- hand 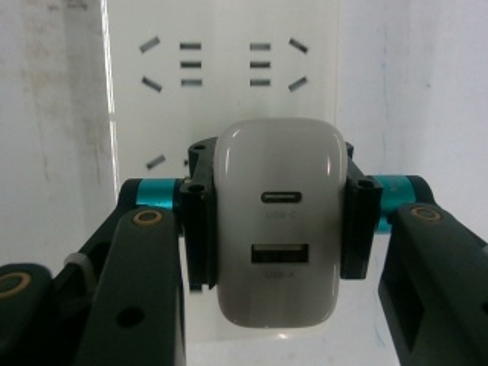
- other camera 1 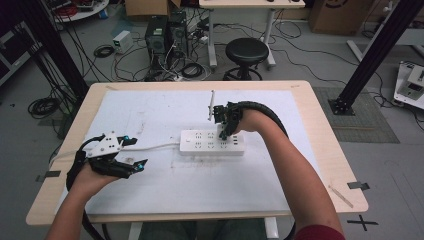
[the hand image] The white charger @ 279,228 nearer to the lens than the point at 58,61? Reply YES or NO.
YES

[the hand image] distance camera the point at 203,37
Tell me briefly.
It's about 4.6 inches away.

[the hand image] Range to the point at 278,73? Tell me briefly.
4.7 inches, roughly.

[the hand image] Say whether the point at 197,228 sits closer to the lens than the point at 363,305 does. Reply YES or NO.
YES

